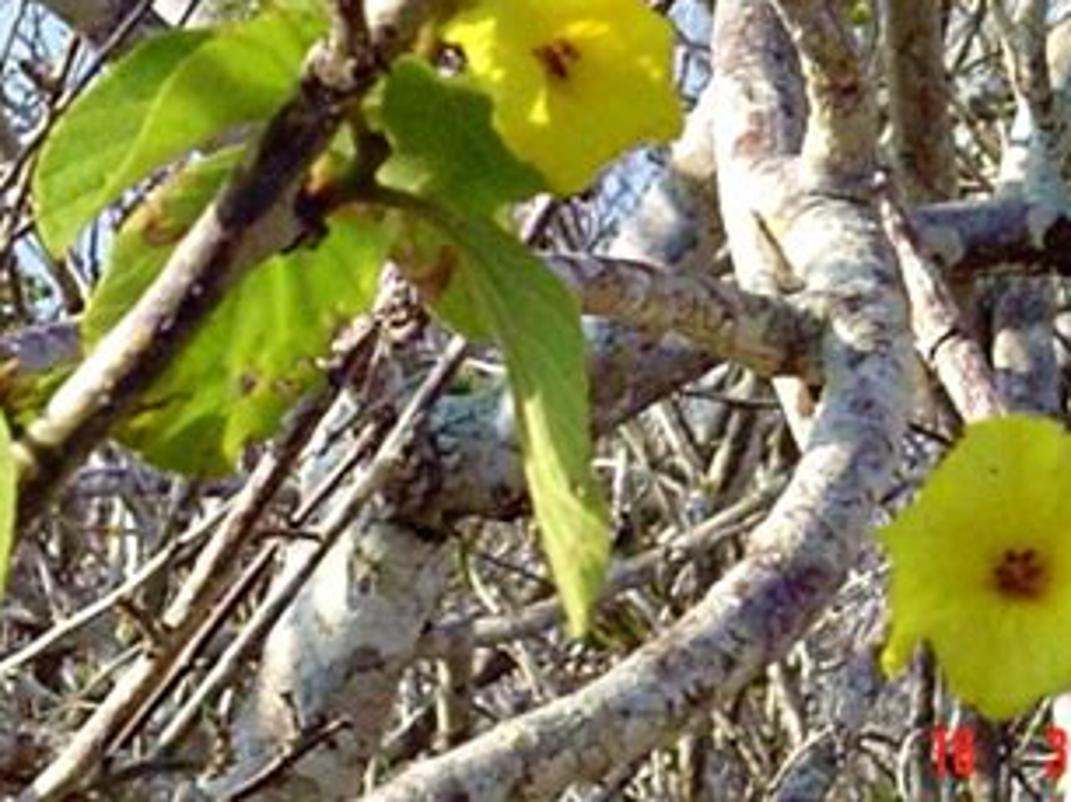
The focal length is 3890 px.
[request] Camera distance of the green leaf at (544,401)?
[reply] The depth is 692 mm.
